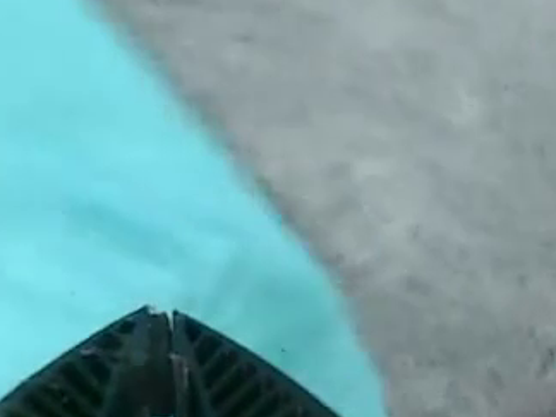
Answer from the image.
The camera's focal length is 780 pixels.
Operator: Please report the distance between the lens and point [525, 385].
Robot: Roughly 8.1 in from the viewpoint.
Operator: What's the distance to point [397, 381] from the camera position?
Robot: Maybe 7.7 in.
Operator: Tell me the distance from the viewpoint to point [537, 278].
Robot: It's about 7.9 in away.
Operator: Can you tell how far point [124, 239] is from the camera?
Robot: 6.4 in from the camera.
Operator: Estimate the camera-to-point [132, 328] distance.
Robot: It's 5.0 in away.
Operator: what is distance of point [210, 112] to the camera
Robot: Point [210, 112] sits about 6.7 in away.
